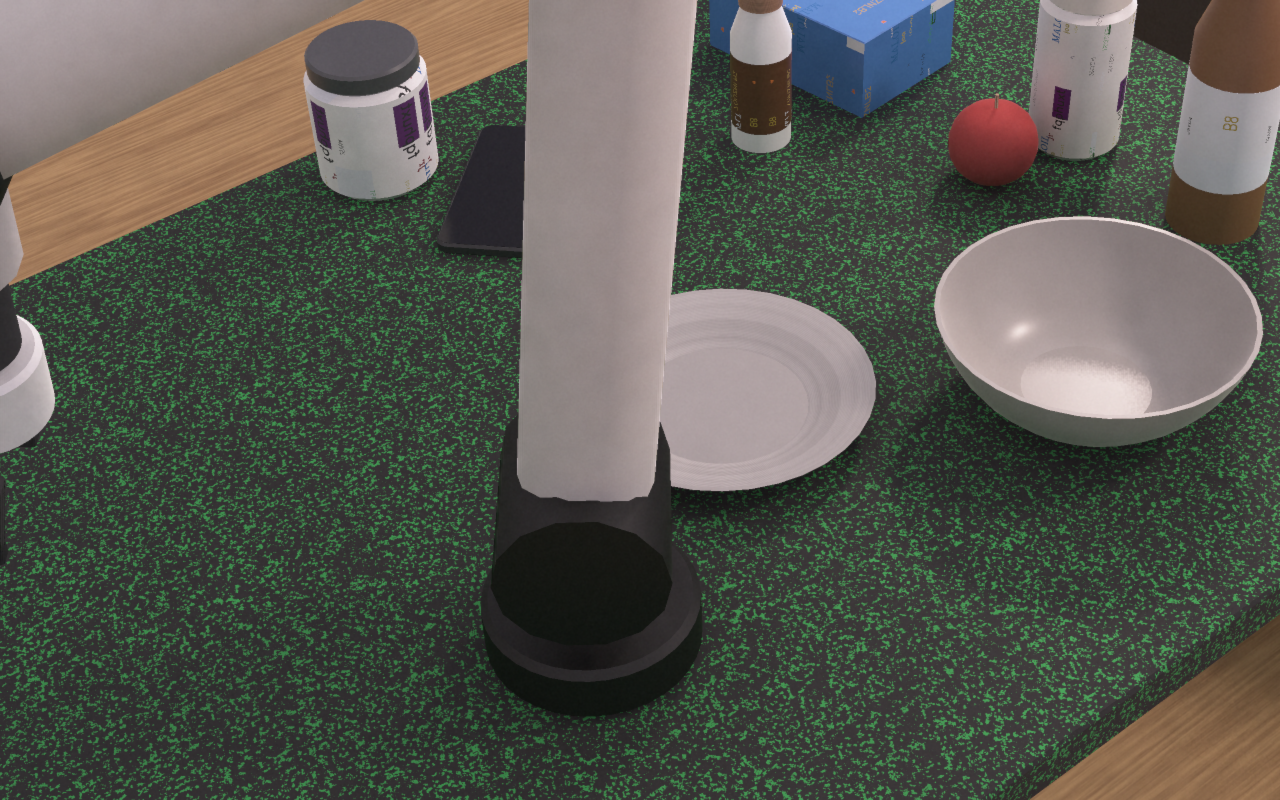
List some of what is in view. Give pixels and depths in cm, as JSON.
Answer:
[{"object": "bowl", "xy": [1097, 328], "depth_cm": 120.6}, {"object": "jar", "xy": [370, 110], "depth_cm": 130.1}]

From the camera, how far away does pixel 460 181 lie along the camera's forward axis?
53.31 inches

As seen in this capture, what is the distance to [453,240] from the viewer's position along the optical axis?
130.3 cm

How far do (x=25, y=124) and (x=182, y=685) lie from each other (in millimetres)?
361

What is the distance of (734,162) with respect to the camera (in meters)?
1.371

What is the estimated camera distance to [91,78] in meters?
0.768

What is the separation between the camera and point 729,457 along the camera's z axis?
44.86 inches

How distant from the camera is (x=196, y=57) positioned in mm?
767

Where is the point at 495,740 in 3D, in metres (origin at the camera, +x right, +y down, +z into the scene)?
(-0.073, 0.172, 0.996)

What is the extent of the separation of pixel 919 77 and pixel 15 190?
56.43 inches

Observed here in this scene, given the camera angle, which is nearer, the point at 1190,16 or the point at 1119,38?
the point at 1119,38

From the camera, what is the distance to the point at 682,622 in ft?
3.292

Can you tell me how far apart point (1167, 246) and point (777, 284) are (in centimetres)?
24.4

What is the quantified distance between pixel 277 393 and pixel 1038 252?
1.558ft

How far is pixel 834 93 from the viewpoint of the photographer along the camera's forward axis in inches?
55.60

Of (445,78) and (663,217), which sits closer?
(663,217)

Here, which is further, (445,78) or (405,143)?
(445,78)

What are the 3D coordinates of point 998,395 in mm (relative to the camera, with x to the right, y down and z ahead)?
(199, -2, 1091)
